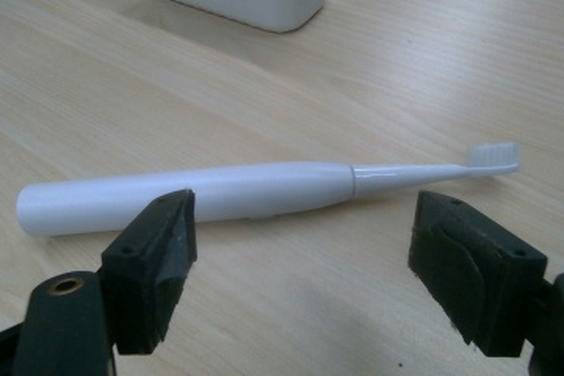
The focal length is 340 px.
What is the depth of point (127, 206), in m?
0.153
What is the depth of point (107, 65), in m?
0.239
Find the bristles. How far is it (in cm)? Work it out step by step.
Position in the image: (492, 155)
Edges: (468, 157), (517, 153)
Size in the image = sqrt((517 - 468)^2 + (157 - 153)^2) = 49 px
Real size: about 2.3 cm
Distance from the camera = focal length * real size / size in the image = 340 * 2.3 / 49 = 16.0 cm
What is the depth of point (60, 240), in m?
0.164
